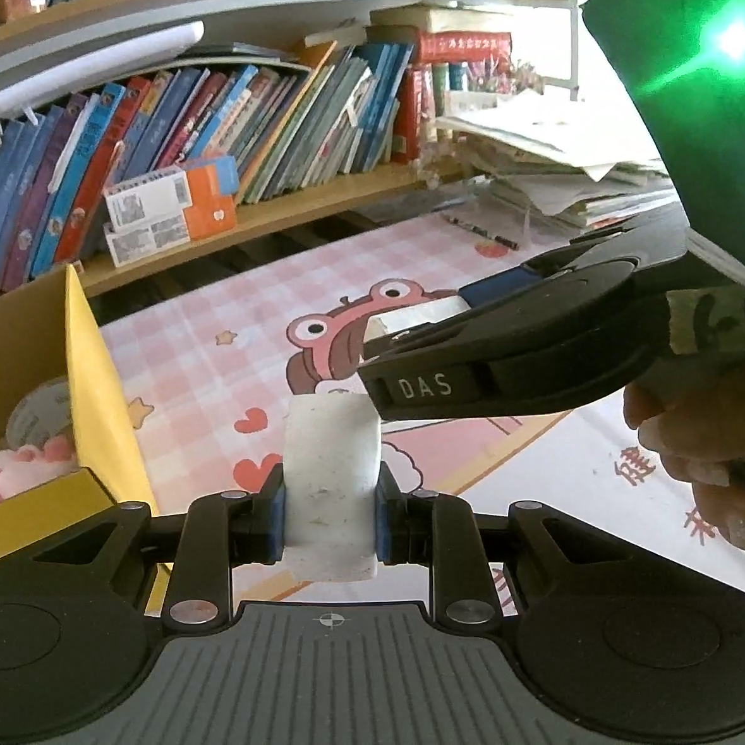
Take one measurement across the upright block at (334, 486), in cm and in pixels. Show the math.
Physical size ≈ 2.4 cm
Edge pixels: (285, 485), (375, 488)
Apparent size = √((375 − 285)² + (488 − 485)²) = 90 px
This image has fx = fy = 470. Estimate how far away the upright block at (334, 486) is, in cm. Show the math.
Depth = focal length × physical size ÷ apparent size = 470 × 2.4 ÷ 90 = 12.5 cm
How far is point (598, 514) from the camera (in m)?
0.24
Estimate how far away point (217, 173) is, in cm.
46.1
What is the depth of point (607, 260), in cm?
10.0
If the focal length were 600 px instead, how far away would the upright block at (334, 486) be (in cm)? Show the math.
Depth = focal length × physical size ÷ apparent size = 600 × 2.4 ÷ 90 = 16.0 cm
